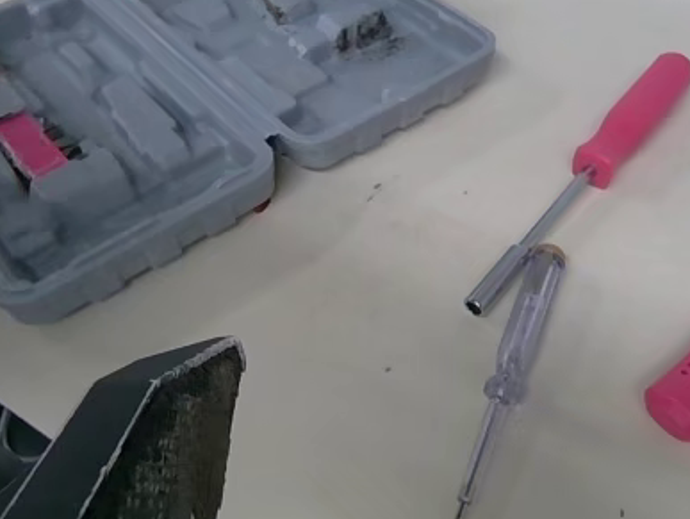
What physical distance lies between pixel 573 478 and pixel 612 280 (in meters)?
0.085

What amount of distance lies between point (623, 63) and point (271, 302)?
0.726 ft

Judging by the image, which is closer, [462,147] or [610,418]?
[610,418]

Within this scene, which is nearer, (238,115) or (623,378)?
(623,378)

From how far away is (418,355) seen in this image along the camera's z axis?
0.246m

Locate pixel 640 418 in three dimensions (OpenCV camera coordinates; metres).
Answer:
(0.098, 0.052, 0.219)

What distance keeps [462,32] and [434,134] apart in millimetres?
72

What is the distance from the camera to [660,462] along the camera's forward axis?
20.8cm

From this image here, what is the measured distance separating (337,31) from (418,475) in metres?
0.232

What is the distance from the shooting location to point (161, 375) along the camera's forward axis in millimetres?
76

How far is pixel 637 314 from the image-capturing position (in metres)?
0.248

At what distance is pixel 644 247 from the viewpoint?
10.61 inches

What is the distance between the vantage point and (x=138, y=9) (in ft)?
1.280

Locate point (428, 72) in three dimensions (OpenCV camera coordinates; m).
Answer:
(0.042, -0.093, 0.355)

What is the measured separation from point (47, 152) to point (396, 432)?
0.191 metres

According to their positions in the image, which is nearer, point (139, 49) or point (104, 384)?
point (104, 384)

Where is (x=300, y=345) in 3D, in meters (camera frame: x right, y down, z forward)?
(-0.016, 0.031, 0.254)

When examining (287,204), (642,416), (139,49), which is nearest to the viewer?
(642,416)

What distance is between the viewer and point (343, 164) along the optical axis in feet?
1.042

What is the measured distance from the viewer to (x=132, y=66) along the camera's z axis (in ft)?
1.197

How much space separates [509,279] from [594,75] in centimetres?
14.2

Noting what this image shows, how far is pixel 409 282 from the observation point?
26.9cm

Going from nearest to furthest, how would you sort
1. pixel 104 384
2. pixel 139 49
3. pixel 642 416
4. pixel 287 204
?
1. pixel 104 384
2. pixel 642 416
3. pixel 287 204
4. pixel 139 49
